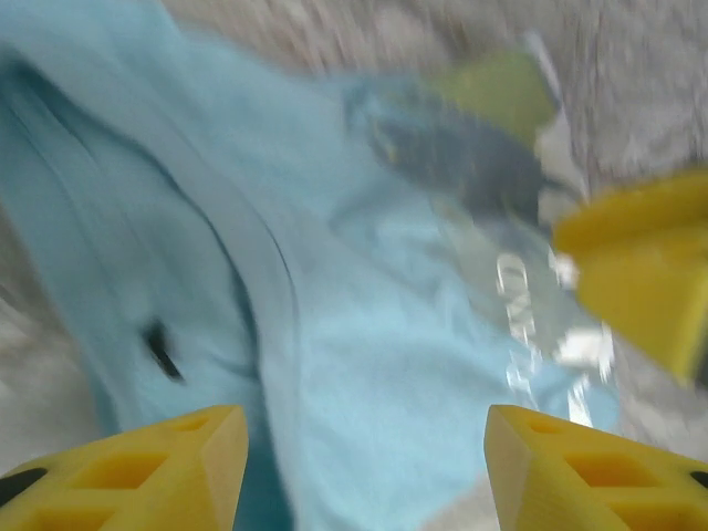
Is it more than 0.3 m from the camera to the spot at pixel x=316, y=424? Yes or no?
no
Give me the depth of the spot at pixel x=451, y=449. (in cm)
21 cm
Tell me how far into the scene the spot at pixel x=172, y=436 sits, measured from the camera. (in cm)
7 cm
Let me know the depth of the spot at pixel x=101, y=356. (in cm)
15 cm
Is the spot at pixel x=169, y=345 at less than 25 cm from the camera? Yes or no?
yes
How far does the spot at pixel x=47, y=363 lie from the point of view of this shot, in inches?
6 in
